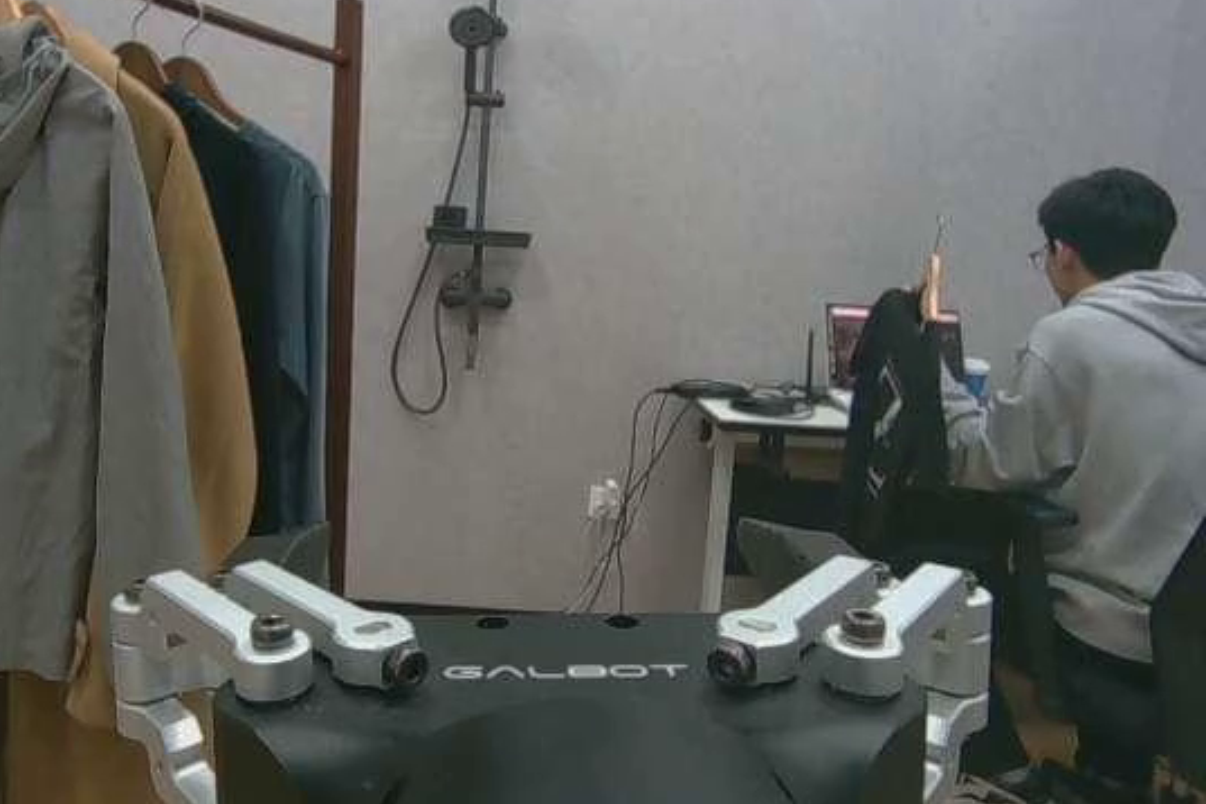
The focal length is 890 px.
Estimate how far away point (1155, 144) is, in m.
2.33
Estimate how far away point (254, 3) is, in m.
2.35
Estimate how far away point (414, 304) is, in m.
2.42
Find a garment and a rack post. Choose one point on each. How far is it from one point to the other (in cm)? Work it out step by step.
Garment: pixel (1099, 423), depth ≈ 139.2 cm
Rack post: pixel (349, 7), depth ≈ 151.2 cm
Gap in the image plane ≈ 139.8 cm
Depth gap = 151.2 - 139.2 = 12.0 cm
Straight-line distance = sqrt(gap in the image plane^2 + depth gap^2) = sqrt(139.8^2 + 12.0^2) = 140.3 cm
